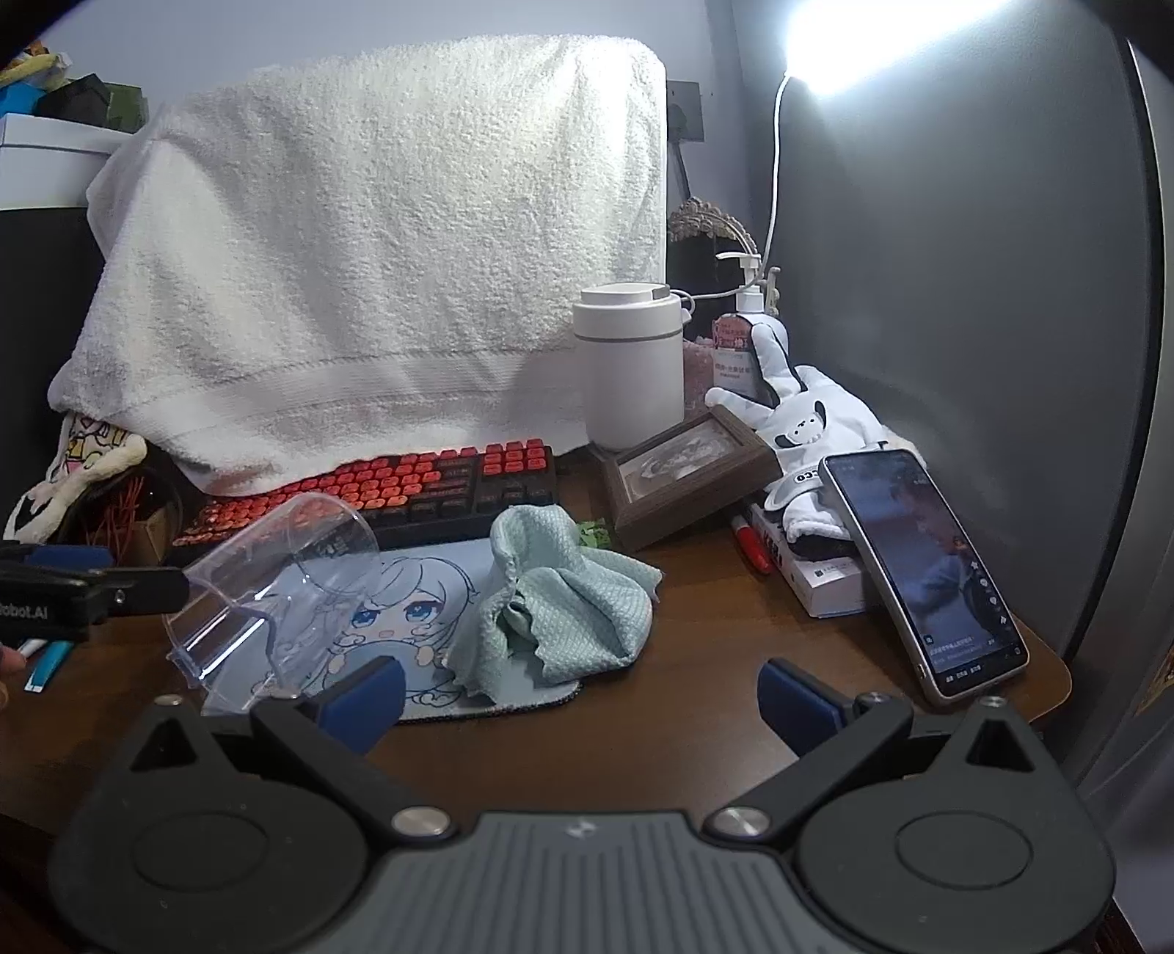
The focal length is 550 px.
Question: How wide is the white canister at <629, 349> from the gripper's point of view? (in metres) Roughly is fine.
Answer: about 0.09 m

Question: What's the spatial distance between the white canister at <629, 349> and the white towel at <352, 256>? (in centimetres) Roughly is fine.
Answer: about 26 cm

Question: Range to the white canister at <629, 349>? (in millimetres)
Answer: about 416 mm

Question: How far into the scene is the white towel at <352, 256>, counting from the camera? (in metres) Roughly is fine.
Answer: about 0.41 m

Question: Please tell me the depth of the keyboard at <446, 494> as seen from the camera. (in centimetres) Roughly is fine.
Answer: about 41 cm

